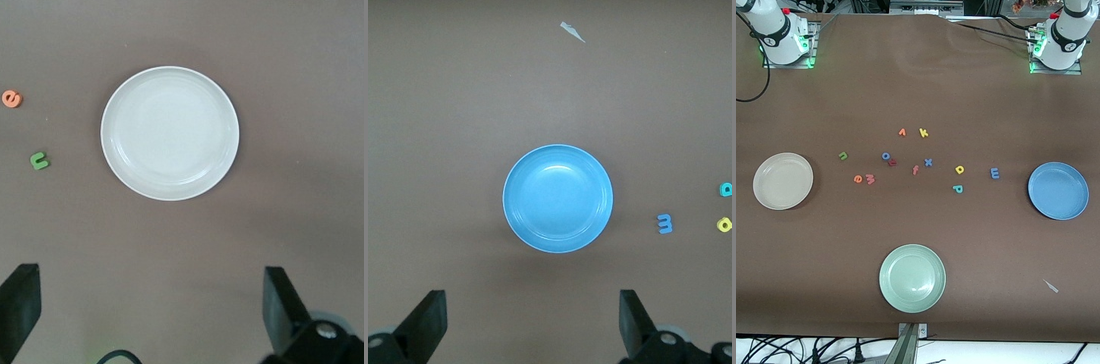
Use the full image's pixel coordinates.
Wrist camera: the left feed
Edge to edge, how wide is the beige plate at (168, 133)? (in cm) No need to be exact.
20 cm

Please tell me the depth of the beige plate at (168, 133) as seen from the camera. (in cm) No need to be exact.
57 cm

